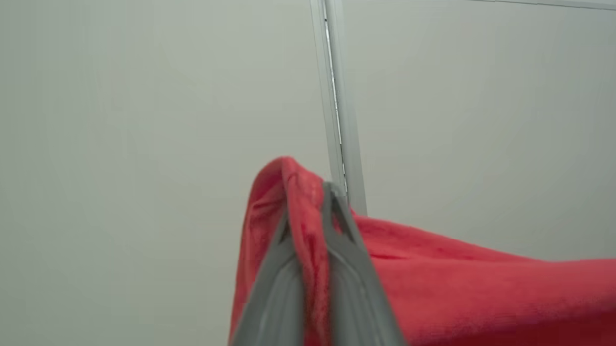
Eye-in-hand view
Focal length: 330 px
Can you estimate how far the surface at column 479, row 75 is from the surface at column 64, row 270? It comes to 37.9 in.
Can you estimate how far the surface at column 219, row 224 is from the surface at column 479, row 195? It comes to 23.6 in.
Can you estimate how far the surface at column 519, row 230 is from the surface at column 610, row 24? It comes to 27.6 in.
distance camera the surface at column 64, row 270 Approximately 22.3 in.
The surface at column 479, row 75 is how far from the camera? I'd say 30.7 in.
